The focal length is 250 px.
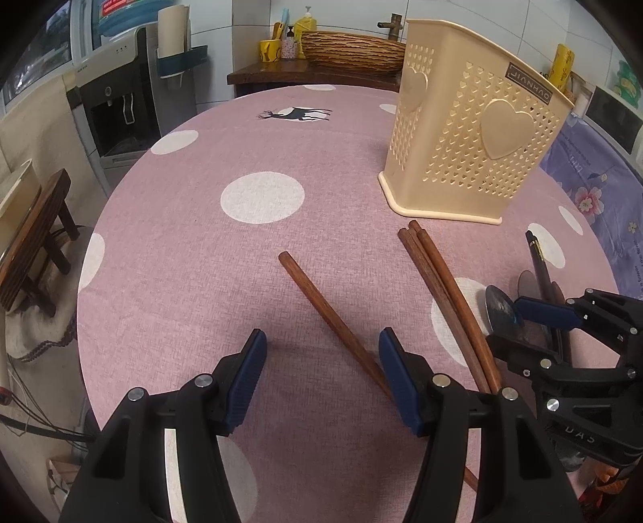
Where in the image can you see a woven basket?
(349, 47)

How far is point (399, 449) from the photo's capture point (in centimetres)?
9.7

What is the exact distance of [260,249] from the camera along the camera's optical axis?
16.1 cm

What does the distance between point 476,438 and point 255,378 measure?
0.129 metres

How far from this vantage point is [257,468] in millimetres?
87

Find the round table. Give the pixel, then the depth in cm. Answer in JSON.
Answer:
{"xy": [241, 161], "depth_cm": 22.3}

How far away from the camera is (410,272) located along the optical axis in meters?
0.160

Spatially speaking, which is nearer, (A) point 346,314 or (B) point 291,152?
(A) point 346,314

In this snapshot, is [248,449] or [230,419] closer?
[230,419]

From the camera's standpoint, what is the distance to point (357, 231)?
0.177m

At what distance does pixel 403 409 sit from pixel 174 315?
132 mm

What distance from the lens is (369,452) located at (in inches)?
3.78

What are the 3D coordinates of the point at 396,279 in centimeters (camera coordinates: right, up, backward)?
(4.8, -0.6, -15.6)

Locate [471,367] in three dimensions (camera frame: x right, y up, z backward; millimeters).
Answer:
(91, -59, -122)

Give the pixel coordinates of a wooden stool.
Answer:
(35, 241)

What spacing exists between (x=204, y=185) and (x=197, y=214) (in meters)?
0.041

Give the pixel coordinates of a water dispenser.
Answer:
(115,101)

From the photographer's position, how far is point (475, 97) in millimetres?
102

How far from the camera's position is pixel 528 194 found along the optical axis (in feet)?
0.860

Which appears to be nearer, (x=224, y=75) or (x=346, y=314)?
(x=346, y=314)

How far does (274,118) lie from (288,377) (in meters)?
0.325

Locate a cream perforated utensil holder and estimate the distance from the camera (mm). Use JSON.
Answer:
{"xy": [466, 132], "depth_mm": 126}

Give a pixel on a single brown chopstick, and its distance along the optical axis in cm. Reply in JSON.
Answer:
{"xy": [321, 306], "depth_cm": 13.9}
